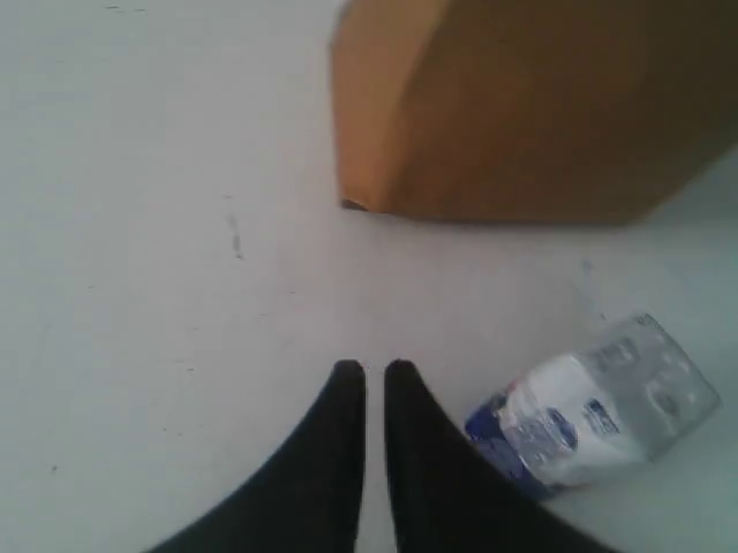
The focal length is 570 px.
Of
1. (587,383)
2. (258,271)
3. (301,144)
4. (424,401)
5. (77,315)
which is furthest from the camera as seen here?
(301,144)

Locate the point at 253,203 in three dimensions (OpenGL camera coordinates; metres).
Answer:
(-0.064, 0.027, -0.318)

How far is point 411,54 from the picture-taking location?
238 millimetres

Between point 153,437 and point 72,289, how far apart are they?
82mm

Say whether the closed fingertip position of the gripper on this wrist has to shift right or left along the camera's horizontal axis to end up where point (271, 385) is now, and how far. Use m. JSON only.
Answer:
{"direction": "left", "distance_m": 0.047}

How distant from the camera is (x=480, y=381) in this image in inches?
11.53

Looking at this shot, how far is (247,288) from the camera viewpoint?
29.0cm

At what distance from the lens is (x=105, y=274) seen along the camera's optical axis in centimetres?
27.7

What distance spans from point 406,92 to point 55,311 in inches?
7.39

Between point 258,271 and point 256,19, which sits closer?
point 258,271

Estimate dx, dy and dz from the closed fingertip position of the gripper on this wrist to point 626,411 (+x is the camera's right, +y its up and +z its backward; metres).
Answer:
(0.084, -0.021, -0.070)

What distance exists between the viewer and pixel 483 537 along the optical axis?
61 mm

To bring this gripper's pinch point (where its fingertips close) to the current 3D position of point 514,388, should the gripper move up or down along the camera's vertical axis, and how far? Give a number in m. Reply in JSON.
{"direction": "down", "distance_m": 0.027}

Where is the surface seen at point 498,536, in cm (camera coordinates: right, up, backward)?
(1.4, -3.0, -6.1)

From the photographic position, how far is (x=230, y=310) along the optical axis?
0.925 feet

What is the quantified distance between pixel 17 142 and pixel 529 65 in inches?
10.34

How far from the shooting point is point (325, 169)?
34.2 centimetres

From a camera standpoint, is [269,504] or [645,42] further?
[645,42]

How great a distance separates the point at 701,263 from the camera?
0.373 meters

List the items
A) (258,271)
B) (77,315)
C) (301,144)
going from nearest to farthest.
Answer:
(77,315) → (258,271) → (301,144)

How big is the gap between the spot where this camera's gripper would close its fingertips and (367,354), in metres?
0.168

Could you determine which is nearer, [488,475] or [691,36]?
[488,475]

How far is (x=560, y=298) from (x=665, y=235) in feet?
0.341

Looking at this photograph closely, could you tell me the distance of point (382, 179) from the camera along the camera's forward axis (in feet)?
0.964

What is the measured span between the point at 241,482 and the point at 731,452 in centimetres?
32.1

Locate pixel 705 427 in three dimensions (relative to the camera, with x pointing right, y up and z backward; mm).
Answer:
(182, -95, -308)

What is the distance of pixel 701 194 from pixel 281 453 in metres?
0.419
